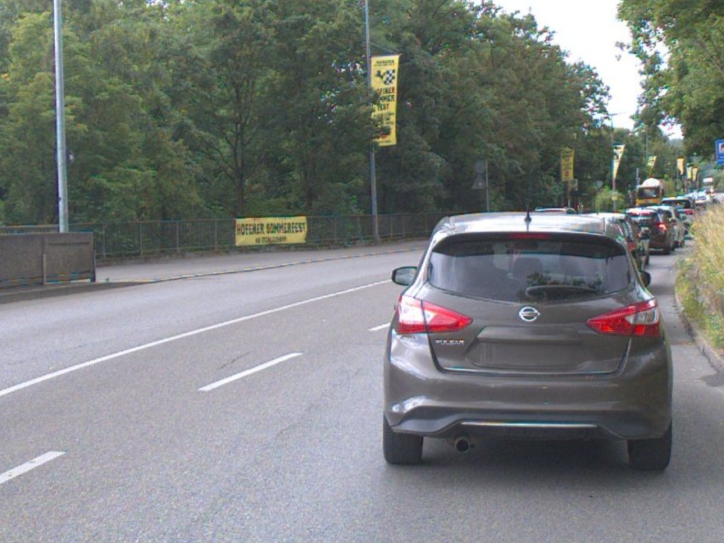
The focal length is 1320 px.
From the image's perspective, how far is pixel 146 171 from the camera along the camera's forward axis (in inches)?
1661

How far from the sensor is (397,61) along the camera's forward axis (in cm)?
5533

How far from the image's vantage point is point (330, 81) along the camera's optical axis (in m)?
51.8

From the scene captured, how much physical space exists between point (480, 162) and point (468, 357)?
5860 cm

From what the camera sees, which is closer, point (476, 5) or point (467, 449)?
point (467, 449)

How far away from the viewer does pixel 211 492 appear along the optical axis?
741 centimetres

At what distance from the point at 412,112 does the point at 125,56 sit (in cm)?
2598

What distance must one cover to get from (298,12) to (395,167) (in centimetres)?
1131

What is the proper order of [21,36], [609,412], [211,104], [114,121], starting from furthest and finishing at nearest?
[211,104] > [114,121] > [21,36] > [609,412]

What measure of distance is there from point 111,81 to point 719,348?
29.6 metres

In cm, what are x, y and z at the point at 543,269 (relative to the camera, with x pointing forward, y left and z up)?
(755, -104, 1)

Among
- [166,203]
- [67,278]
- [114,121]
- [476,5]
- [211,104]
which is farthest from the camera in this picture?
[476,5]

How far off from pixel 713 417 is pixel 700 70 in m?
43.4

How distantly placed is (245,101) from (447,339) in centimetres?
4475

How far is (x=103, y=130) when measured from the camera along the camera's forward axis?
40390 millimetres

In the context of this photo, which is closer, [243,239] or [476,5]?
[243,239]

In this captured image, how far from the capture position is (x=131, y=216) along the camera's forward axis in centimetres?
4131

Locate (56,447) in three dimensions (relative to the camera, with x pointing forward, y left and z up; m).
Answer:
(8.80, 1.98, -1.09)

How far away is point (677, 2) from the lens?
32074 mm

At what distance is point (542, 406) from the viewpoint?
751 centimetres

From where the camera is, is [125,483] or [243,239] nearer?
[125,483]

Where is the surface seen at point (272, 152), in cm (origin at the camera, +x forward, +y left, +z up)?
(5201, 349, 443)

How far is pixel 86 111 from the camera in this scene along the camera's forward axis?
39878 millimetres
